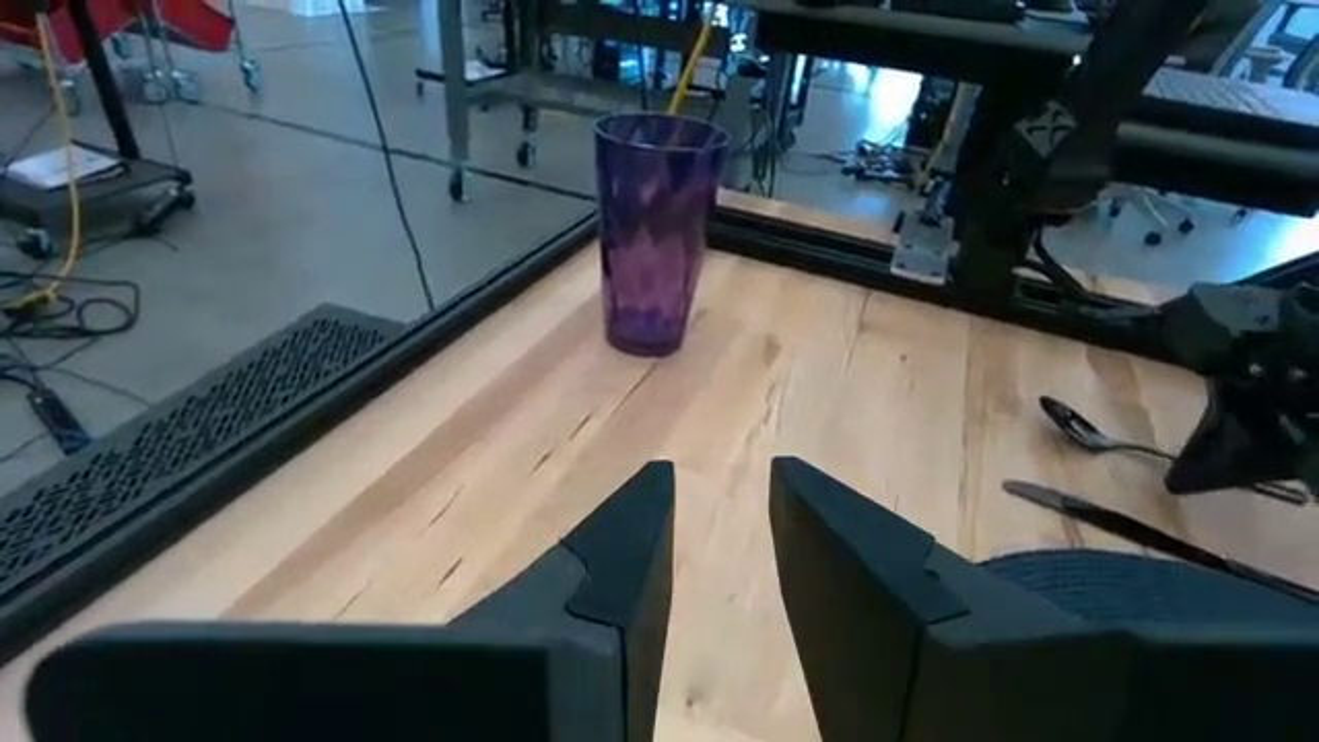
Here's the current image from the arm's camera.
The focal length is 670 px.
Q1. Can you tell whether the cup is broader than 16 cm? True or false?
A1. false

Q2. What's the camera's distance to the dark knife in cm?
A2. 40.7 cm

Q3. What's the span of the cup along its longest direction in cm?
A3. 17.1 cm

